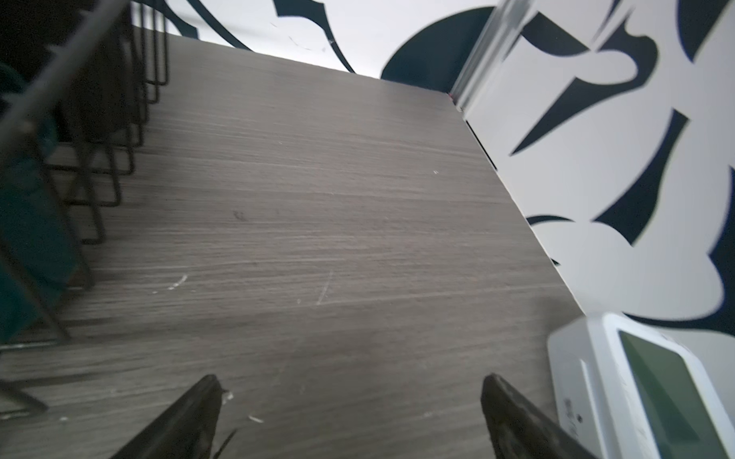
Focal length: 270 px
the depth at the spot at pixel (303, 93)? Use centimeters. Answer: 33.1 cm
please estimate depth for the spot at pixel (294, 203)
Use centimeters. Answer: 22.7 cm
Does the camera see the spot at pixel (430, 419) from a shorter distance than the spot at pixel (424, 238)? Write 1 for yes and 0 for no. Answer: 1
